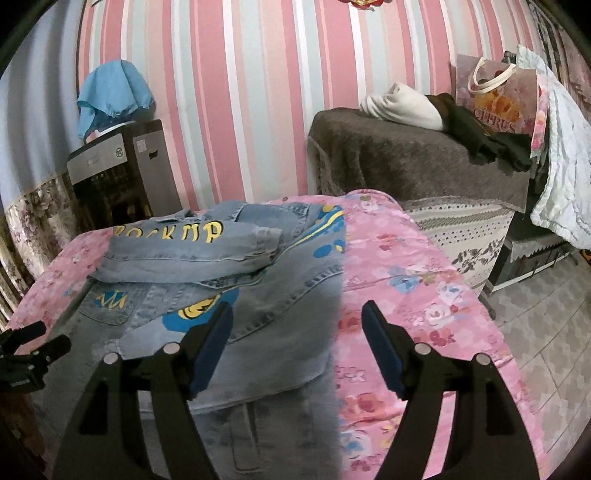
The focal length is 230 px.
Order the spot at (371, 398) and the spot at (118, 276) by distance to the camera: which is closest?
From the camera's viewpoint, the closer of the spot at (371, 398) and the spot at (118, 276) is the spot at (371, 398).

In this picture, how far from the camera is the spot at (319, 118)? A rough figure will do.
The camera is separated from the spot at (319, 118) by 747 millimetres.

From where this photo was taken, how far away is the spot at (274, 119)? A rough figure will do.
The camera sees the spot at (274, 119) at a depth of 842 millimetres.

